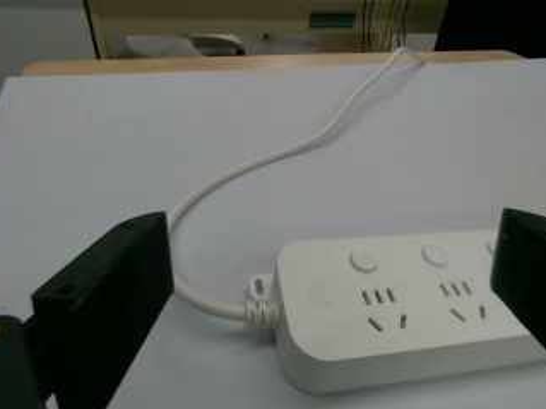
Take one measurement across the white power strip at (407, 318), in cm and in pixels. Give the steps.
Physical size ≈ 7.3 cm
Opposite edges: (395, 236), (416, 379)
Apparent size = √((416 − 395)² + (379 − 236)²) = 145 px
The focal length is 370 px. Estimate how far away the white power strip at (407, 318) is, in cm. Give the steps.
Depth = focal length × physical size ÷ apparent size = 370 × 7.3 ÷ 145 = 18.6 cm
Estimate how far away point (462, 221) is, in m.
0.275
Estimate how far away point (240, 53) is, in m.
1.978
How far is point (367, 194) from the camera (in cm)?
28.5
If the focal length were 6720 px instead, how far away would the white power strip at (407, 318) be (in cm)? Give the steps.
Depth = focal length × physical size ÷ apparent size = 6720 × 7.3 ÷ 145 = 338.3 cm
